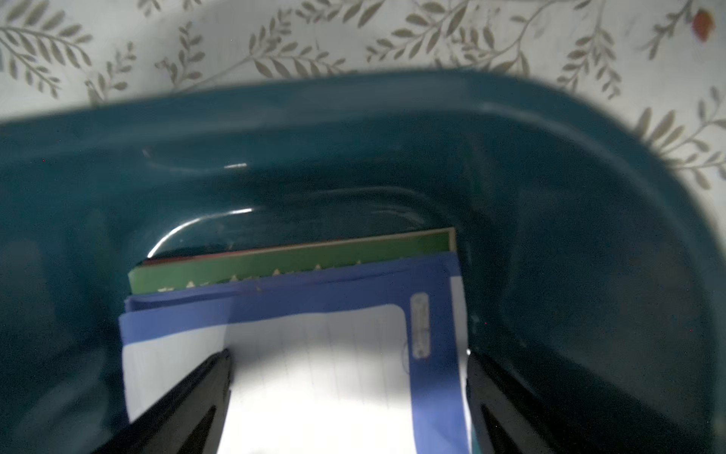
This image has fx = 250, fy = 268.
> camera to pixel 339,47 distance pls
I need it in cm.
It's 9.7cm away.
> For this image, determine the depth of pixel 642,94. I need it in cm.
Estimated at 10.0cm.
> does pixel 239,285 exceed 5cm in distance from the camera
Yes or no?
yes
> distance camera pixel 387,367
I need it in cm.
The depth is 9.3cm.
